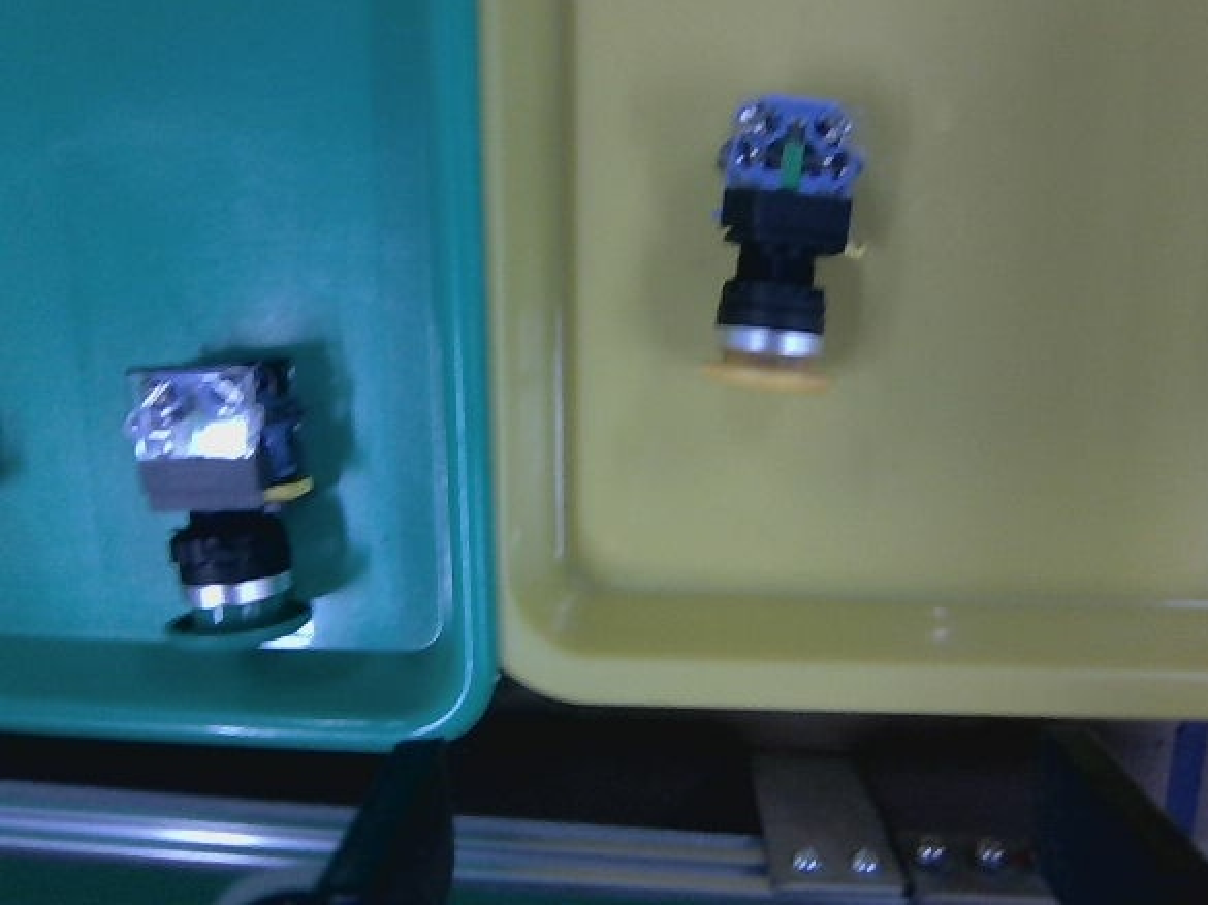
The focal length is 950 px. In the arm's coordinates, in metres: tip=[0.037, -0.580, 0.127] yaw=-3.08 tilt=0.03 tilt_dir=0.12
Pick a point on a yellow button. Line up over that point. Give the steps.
Yellow button: at (783, 244)
Spot straight below the gripper: (719, 564)
Error right in the picture ≈ 0.016 m
Error up in the picture ≈ 0.092 m
Picture right, in the arm's axes = (cos(yaw), sin(yaw)) = (cos(-3.08), sin(-3.08)) = (-0.998, -0.062)
Picture up, in the arm's axes = (-sin(yaw), cos(yaw)) = (0.062, -0.998)
Move = error right · picture right + error up · picture up = 0.016 · (-0.998, -0.062) + 0.092 · (0.062, -0.998) = (-0.010, -0.093) m
Target = tip + move = (0.037, -0.580) + (-0.010, -0.093) = (0.027, -0.673) m
Length of the move = √((-0.010)² + (-0.093)²) = 0.094 m
Lined up before the move (within 0.02 m)? 0.094 ≥ 0.02, so no
